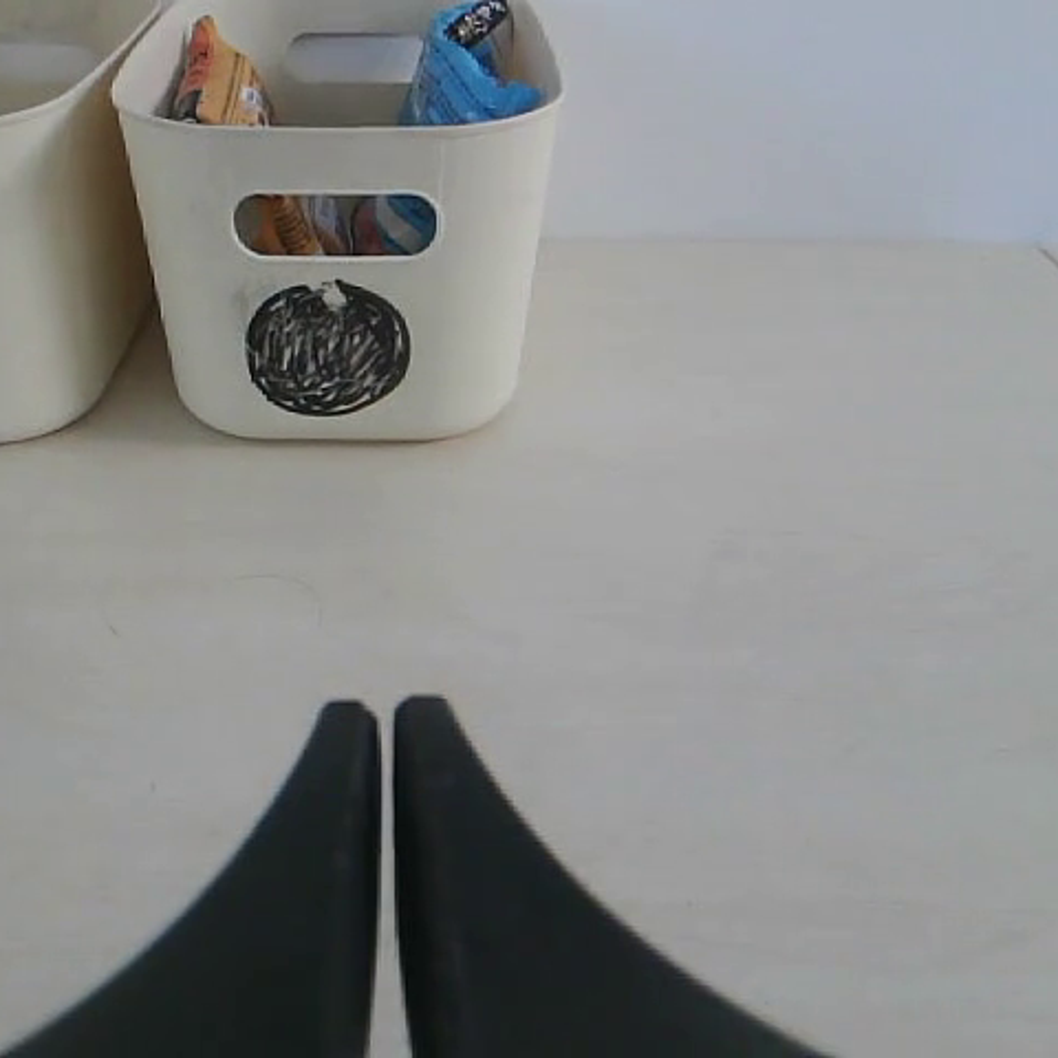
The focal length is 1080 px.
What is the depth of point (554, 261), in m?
0.650
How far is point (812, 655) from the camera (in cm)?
37.8
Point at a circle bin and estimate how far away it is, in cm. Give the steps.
Pixel: (441, 314)
Edges: (146, 220), (541, 220)
Span in pixels = 541 − 146 = 395 px
True span ≈ 15.7 cm
Distance from the camera = focal length × true span ÷ span in pixels = 1080 × 15.7 ÷ 395 = 42.9 cm
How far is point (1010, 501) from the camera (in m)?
0.451
